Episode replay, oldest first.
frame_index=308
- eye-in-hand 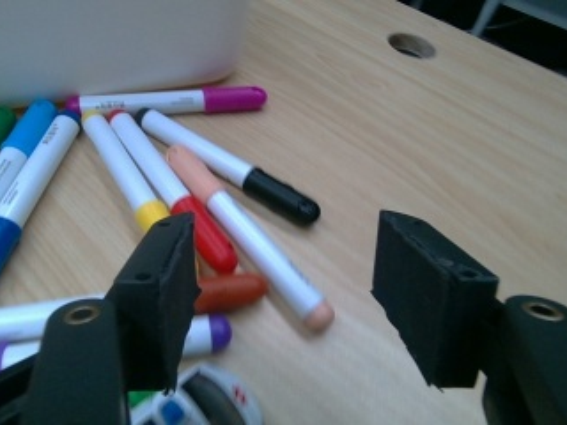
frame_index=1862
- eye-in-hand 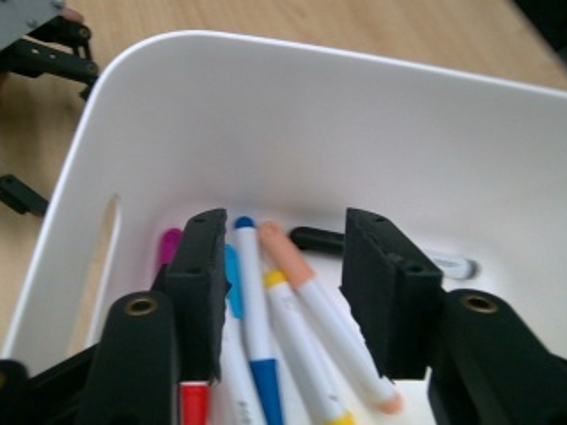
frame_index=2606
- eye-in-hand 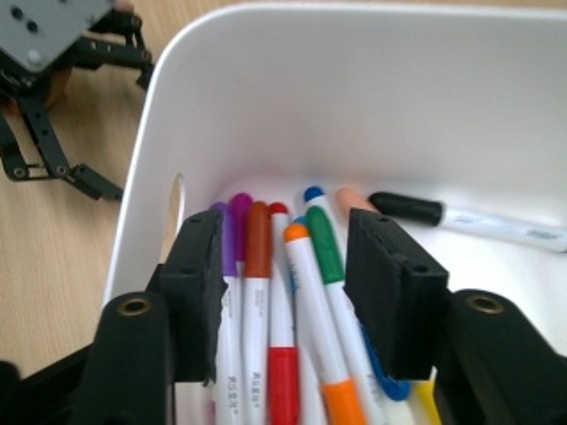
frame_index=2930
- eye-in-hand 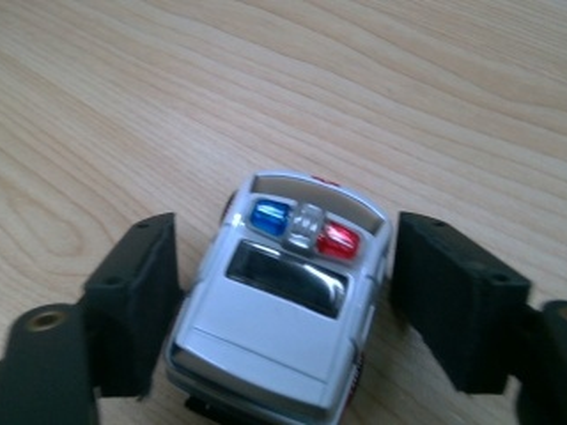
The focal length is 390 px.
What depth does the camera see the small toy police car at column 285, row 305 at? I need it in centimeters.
7.3cm

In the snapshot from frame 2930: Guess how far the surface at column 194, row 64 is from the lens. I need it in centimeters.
14.2cm

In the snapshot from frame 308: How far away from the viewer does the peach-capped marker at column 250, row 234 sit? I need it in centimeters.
19.8cm

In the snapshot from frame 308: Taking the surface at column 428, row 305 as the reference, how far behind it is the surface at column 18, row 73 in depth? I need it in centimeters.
13.3cm

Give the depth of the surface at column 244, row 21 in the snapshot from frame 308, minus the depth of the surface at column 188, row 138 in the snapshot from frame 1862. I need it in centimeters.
7.9cm

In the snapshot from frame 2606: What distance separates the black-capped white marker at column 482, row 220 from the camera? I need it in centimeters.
25.8cm

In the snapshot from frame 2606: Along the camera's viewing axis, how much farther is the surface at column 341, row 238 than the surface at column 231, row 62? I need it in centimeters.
9.5cm

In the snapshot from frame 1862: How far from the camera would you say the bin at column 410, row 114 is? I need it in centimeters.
17.2cm

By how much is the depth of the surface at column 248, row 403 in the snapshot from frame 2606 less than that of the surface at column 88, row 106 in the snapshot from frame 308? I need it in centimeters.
3.3cm

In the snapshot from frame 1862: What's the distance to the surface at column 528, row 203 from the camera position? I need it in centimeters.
23.0cm

